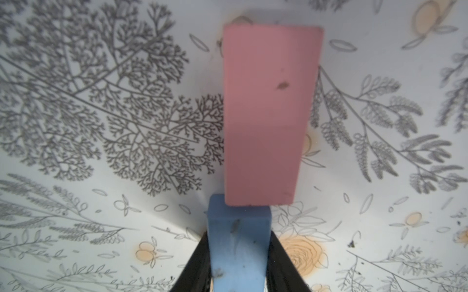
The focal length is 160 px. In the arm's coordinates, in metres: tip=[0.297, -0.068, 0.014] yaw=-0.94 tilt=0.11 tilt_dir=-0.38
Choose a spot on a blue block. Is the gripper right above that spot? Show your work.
Blue block: at (238, 253)
Spot straight below the gripper: (236, 237)
Gap right in the picture ≈ 0.000 m
Gap up in the picture ≈ 0.009 m, ignoring height (the point only appears below the landing spot because of the viewpoint)
Picture right, in the arm's axes = (cos(yaw), sin(yaw)) = (cos(-0.94), sin(-0.94)) = (0.590, -0.808)
Picture up, in the arm's axes = (-sin(yaw), cos(yaw)) = (0.808, 0.590)
Move = gap right * picture right + gap up * picture up = 0.000 * (0.590, -0.808) + 0.009 * (0.808, 0.590) = (0.007, 0.005) m
New position = tip + move = (0.297, -0.068) + (0.007, 0.005) = (0.304, -0.063) m
Length of the move = sqrt(0.007^2 + 0.005^2) = 0.009 m
Lined up (within 0.02 m)? 0.009 < 0.02, so yes
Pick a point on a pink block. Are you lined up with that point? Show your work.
Pink block: at (268, 114)
Spot straight below the gripper: (236, 237)
Gap right in the picture ≈ 0.010 m
Gap up in the picture ≈ 0.071 m
Picture right, in the arm's axes = (cos(yaw), sin(yaw)) = (cos(-0.94), sin(-0.94)) = (0.590, -0.808)
Picture up, in the arm's axes = (-sin(yaw), cos(yaw)) = (0.808, 0.590)
Move = gap right * picture right + gap up * picture up = 0.010 * (0.590, -0.808) + 0.071 * (0.808, 0.590) = (0.063, 0.034) m
New position = tip + move = (0.297, -0.068) + (0.063, 0.034) = (0.360, -0.034) m
Length of the move = sqrt(0.063^2 + 0.034^2) = 0.072 m
Lined up (within 0.02 m)? 0.072 >= 0.02, so no
